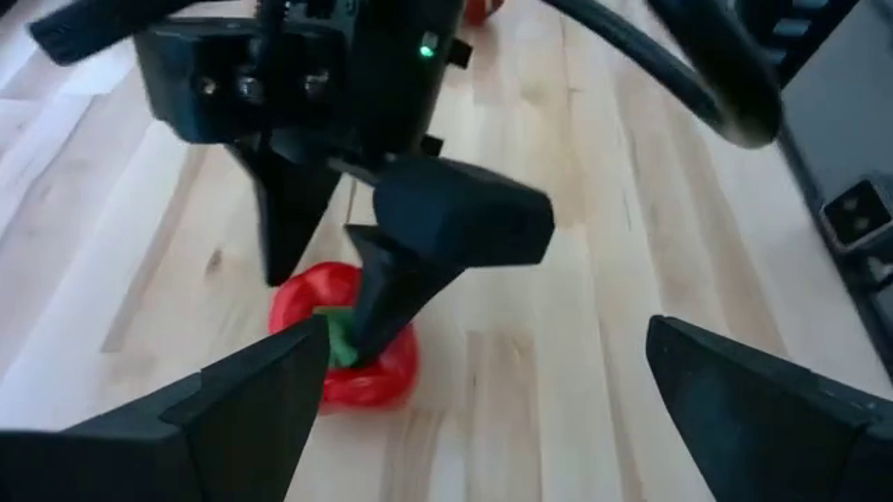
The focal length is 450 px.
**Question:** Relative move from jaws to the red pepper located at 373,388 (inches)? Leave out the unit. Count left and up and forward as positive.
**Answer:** 1.8, -2.8, 3.0

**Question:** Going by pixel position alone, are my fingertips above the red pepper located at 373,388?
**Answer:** yes

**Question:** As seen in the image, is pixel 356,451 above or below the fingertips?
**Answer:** below

